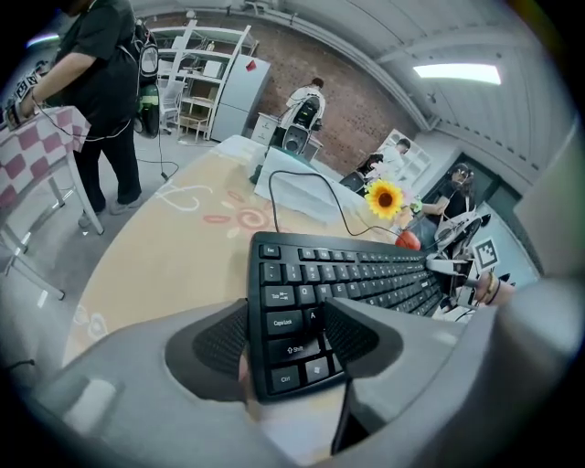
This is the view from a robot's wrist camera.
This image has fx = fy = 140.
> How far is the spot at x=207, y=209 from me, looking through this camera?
14.9 cm
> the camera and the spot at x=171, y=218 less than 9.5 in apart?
yep
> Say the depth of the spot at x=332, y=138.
254.6 cm
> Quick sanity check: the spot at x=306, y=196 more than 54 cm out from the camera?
nope
